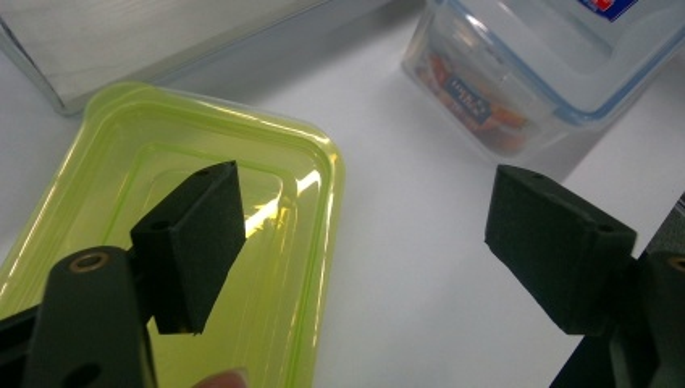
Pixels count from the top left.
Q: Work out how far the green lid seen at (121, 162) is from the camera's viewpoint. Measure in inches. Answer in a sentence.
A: The camera is separated from the green lid seen at (121, 162) by 5.7 in.
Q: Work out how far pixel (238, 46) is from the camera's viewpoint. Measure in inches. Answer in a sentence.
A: The camera is separated from pixel (238, 46) by 9.2 in.
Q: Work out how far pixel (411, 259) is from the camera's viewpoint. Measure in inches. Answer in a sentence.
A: The camera is separated from pixel (411, 259) by 7.9 in.
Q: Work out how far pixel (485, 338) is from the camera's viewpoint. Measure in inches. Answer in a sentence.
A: The camera is separated from pixel (485, 338) by 7.5 in.
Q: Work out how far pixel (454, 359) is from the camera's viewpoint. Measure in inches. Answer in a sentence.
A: The camera is separated from pixel (454, 359) by 7.2 in.
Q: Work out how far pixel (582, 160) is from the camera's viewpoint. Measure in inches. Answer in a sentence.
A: The camera is separated from pixel (582, 160) by 10.1 in.
